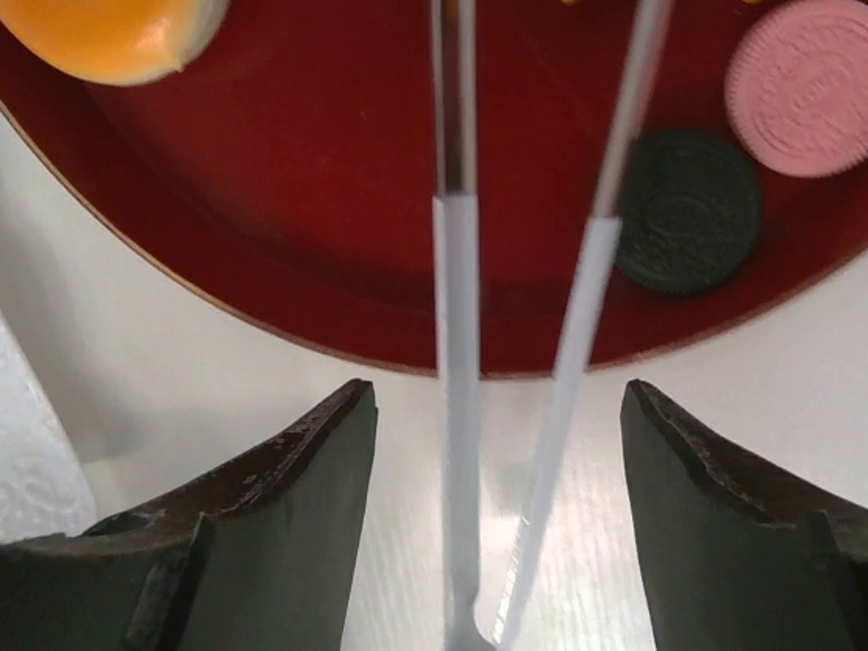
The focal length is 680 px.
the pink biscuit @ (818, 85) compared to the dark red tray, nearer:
the pink biscuit
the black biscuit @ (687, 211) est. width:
1.5 inches
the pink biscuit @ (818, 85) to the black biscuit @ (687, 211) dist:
1.8 inches
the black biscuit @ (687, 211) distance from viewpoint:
7.2 inches
